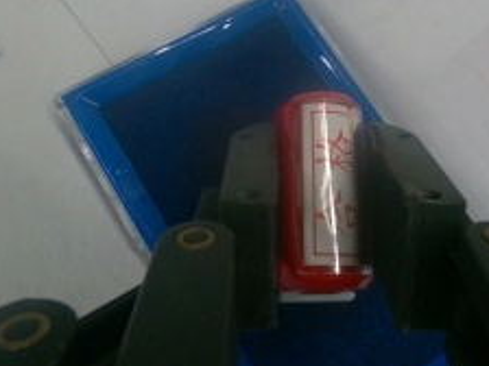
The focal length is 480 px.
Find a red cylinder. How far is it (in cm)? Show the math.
Location: (319, 118)
Edges: (319, 92), (325, 292)
Size in pixels = √((325 − 319)² + (292 − 92)²) = 200 px
Physical size ≈ 4.4 cm
Distance = focal length × physical size / size in pixels = 480 × 4.4 / 200 = 10.6 cm
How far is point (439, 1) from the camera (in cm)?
19.0
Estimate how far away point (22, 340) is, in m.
0.056
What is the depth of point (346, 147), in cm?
10.2
